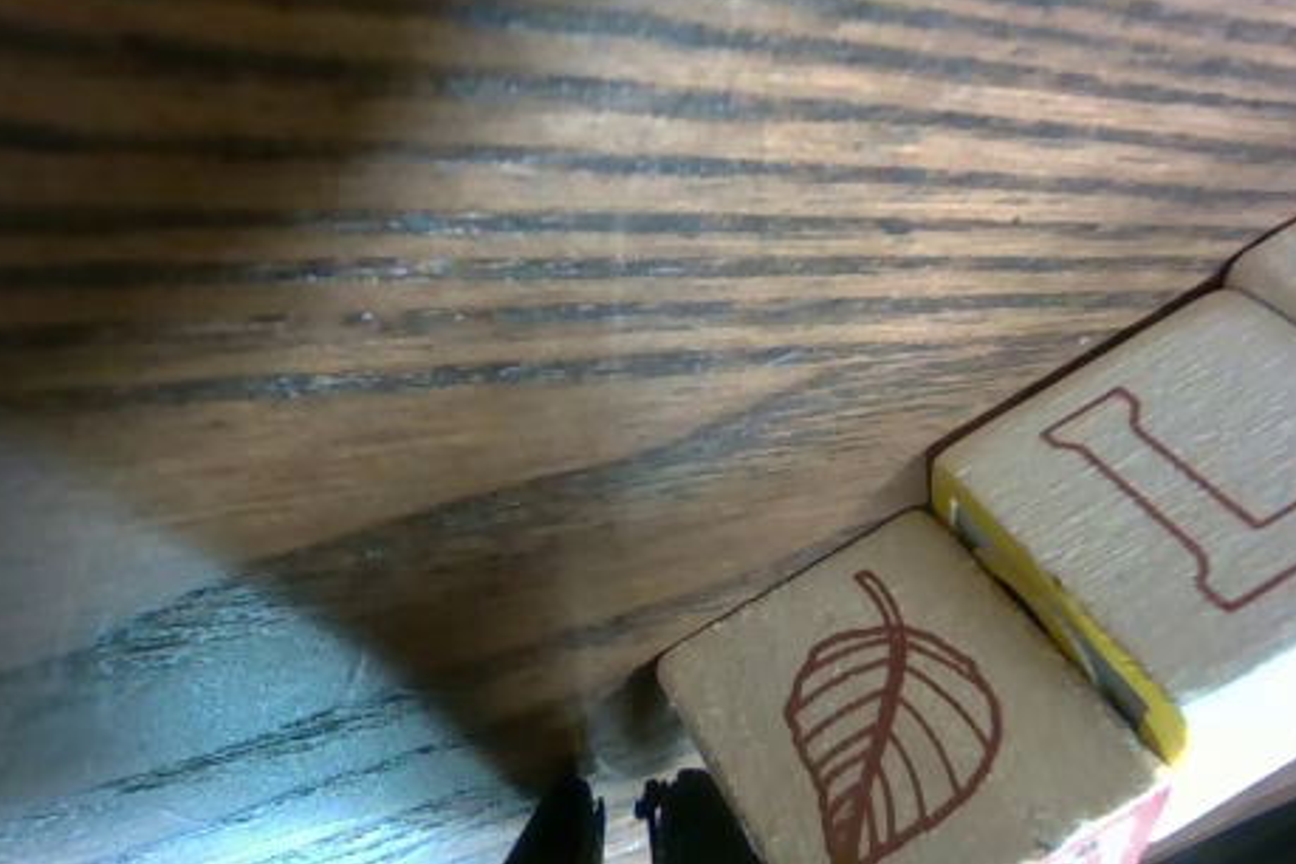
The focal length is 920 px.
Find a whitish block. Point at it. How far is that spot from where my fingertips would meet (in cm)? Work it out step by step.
Where the fingertips would meet: pixel (604, 818), depth ~ 9.5 cm
Whitish block: pixel (933, 772), depth ~ 7.4 cm
Ahead = object depth - fingertip depth = 7.4 - 9.5 = -2.1 cm
Right of the fingertips ~ 2.7 cm
Down from the fingertips ~ -1.1 cm
Distance = sqrt(ahead**2 + right**2 + down**2) = sqrt((-2.1)**2 + 2.7**2 + (-1.1)**2) = 3.6 cm
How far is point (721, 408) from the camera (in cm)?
6.5
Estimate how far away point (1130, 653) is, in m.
0.070
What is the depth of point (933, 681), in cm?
7.8
